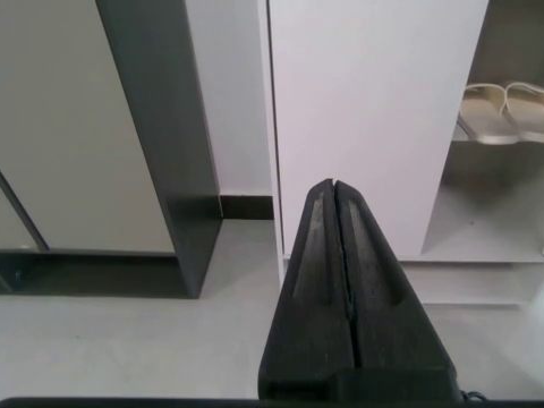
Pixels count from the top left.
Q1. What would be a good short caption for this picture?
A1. A black robot gripper faces a partly open white cabinet.

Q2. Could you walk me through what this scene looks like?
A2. Two pieces of furniture stand on a pale floor, a grey one on the left and a white one on the right, with a gap between them showing the wall. The white one is partly open, with light-colored footwear on a shelf inside. Black gripper fingers reach in from the bottom of the view.

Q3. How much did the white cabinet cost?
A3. The photo can't tell me what the white cabinet cost.

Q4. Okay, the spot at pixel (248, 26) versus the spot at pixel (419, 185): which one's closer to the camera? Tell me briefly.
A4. The spot at pixel (419, 185) sits closer.

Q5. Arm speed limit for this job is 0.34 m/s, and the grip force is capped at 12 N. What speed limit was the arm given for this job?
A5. 0.34 m/s

